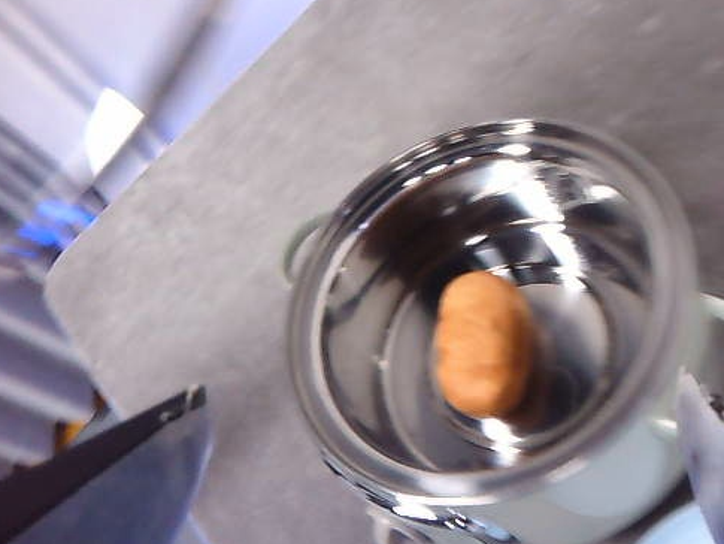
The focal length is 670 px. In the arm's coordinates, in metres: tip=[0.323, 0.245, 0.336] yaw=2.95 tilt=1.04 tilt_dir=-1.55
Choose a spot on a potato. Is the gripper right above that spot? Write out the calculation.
Potato: at (482, 344)
Going straight down, the gripper lands: below the picture
Error right in the picture ≈ -0.051 m
Error up in the picture ≈ 0.136 m
Picture right, in the arm's axes = (cos(yaw), sin(yaw)) = (cos(2.95), sin(2.95)) = (-0.982, 0.190)
Picture up, in the arm's axes = (-sin(yaw), cos(yaw)) = (-0.190, -0.982)
Move = error right × picture right + error up × picture up = -0.051 × (-0.982, 0.190) + 0.136 × (-0.190, -0.982) = (0.024, -0.143) m
Goal = tip + move = (0.323, 0.245) + (0.024, -0.143) = (0.347, 0.102) m
Length of the move = √(0.024² + (-0.143)²) = 0.145 m
Lined up (within 0.02 m)? 0.145 ≥ 0.02, so no
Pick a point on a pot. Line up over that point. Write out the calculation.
Pot: at (557, 502)
Going straight down, the gripper lands: below the picture
Error right in the picture ≈ -0.017 m
Error up in the picture ≈ 0.046 m
Picture right, in the arm's axes = (cos(yaw), sin(yaw)) = (cos(2.95), sin(2.95)) = (-0.982, 0.190)
Picture up, in the arm's axes = (-sin(yaw), cos(yaw)) = (-0.190, -0.982)
Move = error right × picture right + error up × picture up = -0.017 × (-0.982, 0.190) + 0.046 × (-0.190, -0.982) = (0.008, -0.048) m
Goal = tip + move = (0.323, 0.245) + (0.008, -0.048) = (0.331, 0.197) m
Length of the move = √(0.008² + (-0.048)²) = 0.049 m
Already lined up (within 0.02 m)? 0.049 ≥ 0.02, so no
